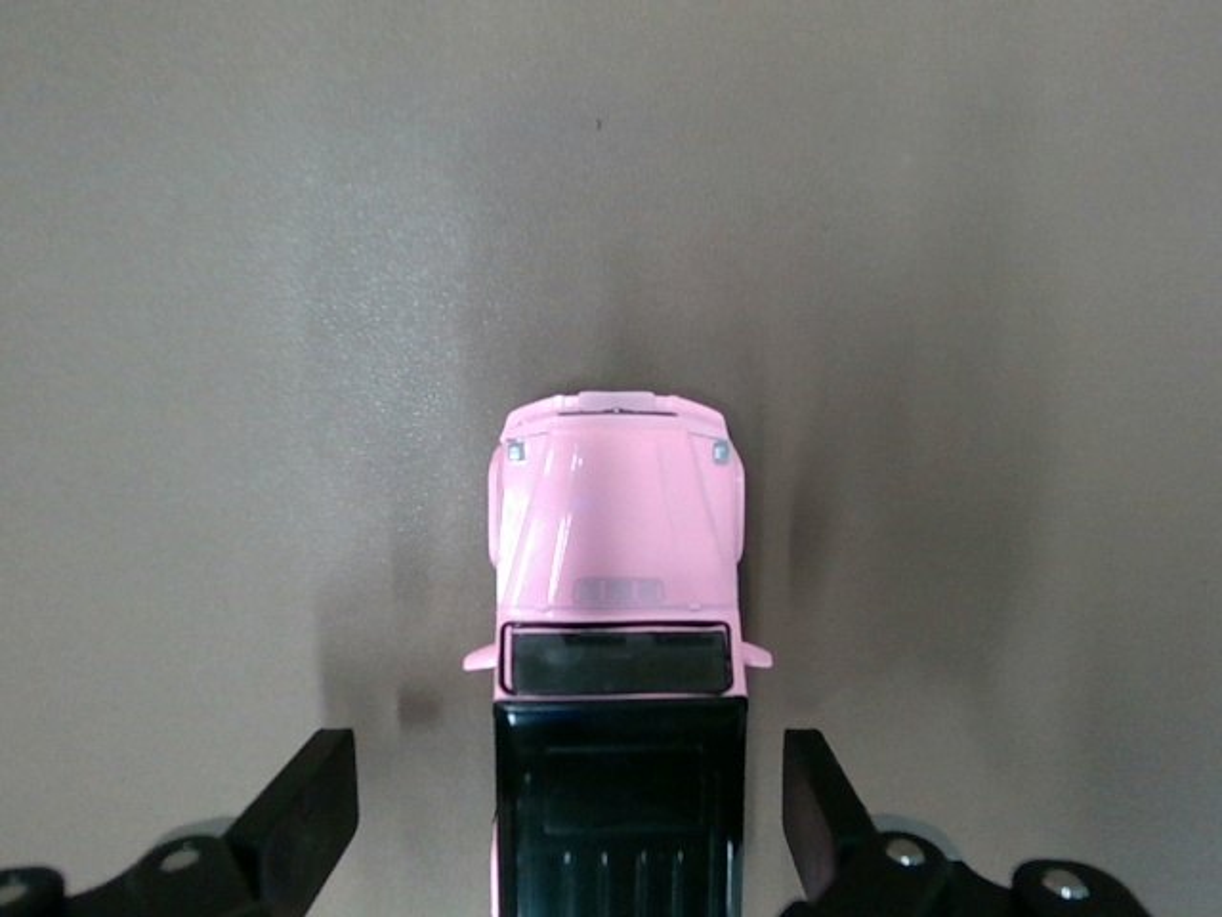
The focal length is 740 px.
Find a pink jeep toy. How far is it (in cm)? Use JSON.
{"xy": [621, 658], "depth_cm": 13.1}
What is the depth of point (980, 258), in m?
0.169
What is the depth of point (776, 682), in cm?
17.7
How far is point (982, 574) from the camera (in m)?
0.176
